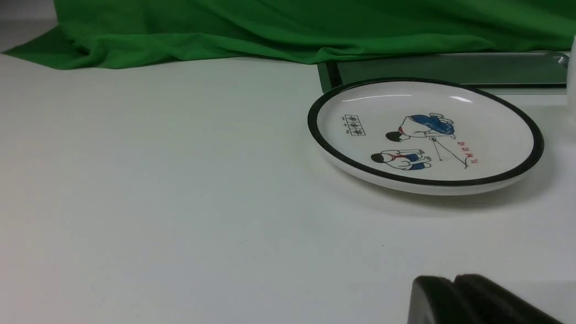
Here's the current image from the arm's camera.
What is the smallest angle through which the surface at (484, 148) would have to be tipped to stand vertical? 82°
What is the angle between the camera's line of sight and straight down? 58°
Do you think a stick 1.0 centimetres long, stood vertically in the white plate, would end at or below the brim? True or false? True
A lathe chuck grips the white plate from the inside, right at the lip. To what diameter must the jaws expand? 17.4 centimetres
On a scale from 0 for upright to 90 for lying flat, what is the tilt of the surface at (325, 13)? 3°
